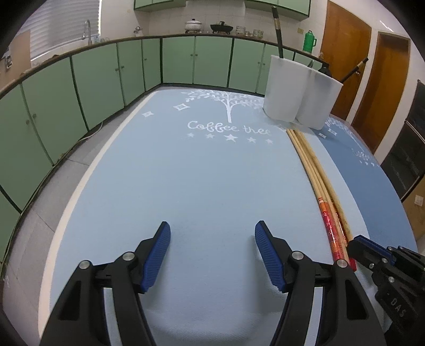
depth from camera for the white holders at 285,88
About 235 mm

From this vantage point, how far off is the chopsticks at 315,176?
About 181 mm

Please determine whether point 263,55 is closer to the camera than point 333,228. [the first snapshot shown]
No

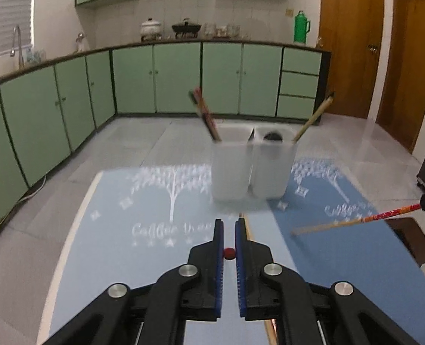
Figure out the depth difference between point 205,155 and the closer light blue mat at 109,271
About 1325 mm

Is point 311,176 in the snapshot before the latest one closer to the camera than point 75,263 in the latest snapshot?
Yes

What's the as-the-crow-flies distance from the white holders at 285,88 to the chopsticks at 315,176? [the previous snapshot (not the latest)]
About 167 mm

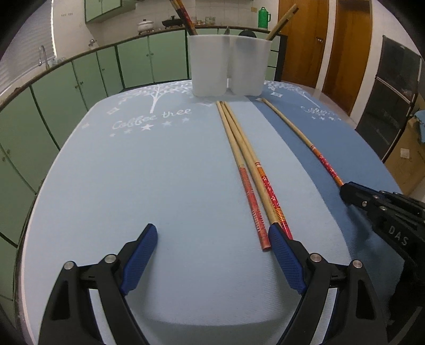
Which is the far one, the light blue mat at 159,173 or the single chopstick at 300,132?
The single chopstick

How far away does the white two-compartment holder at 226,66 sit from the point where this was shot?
About 238 mm

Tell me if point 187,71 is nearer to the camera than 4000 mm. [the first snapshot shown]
Yes

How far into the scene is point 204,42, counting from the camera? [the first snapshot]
About 1437 mm

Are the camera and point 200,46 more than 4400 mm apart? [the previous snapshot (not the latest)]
No

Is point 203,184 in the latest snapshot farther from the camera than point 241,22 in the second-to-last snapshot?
No

